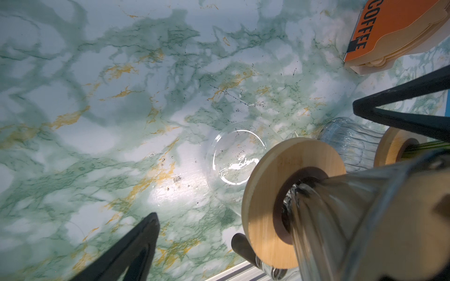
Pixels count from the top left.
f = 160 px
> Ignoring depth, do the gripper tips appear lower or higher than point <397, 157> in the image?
Lower.
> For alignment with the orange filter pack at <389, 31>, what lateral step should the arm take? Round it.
0.24 metres right.
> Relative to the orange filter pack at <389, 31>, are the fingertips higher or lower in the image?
Lower.
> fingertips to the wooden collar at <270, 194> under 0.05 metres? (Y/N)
Y.
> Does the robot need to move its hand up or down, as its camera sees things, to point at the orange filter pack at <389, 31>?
Up.
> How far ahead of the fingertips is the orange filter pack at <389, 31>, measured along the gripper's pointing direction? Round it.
Roughly 0.21 metres.
